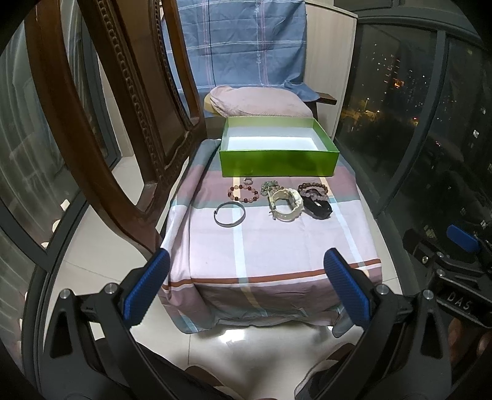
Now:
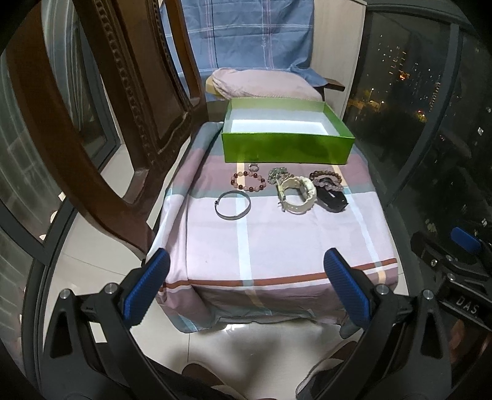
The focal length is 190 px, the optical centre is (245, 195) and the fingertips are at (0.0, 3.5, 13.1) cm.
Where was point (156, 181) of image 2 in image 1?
[163, 193]
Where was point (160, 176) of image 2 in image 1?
[167, 189]
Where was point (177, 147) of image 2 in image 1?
[180, 163]
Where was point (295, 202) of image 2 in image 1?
[284, 211]
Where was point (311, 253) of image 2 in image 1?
[299, 254]
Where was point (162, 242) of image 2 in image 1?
[168, 245]
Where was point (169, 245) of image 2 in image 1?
[174, 248]
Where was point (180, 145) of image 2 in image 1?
[182, 161]
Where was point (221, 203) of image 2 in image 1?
[219, 213]
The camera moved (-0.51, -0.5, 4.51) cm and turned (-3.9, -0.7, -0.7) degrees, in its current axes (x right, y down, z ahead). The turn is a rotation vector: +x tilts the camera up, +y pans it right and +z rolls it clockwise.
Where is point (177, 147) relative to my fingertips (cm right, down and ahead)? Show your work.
Same point in image 1: (180, 163)
Lens distortion: small
Corrected for the turn = (180, 163) rotated by (3.9, 0.7, 0.7) degrees = (182, 149)
Parallax in x = 182 − 177 = 5 px, too small to triangulate
Depth by eye ≈ 31.2 cm
Right of the camera ≈ -12.1 cm
Down from the camera ≈ -8.5 cm
Offset = (right, down, depth) − fingertips = (-12.1, -8.5, 31.2) − (0.0, 3.5, 13.1) = (-12.1, -12.0, 18.1) cm
If I closed now, would that point be between the fingertips? no
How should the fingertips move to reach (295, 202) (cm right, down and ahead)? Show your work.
Same point in image 1: (284, 211)
Lens distortion: small
Corrected for the turn = (284, 211) rotated by (3.9, 0.7, 0.7) degrees = (286, 199)
Parallax in x = 286 − 295 = -9 px, too small to triangulate
Depth by eye ≈ 32.1 cm
Right of the camera ≈ 8.6 cm
Down from the camera ≈ 1.2 cm
Offset = (right, down, depth) − fingertips = (8.6, 1.2, 32.1) − (0.0, 3.5, 13.1) = (8.6, -2.3, 19.0) cm
If I closed now, would that point be between the fingertips? no
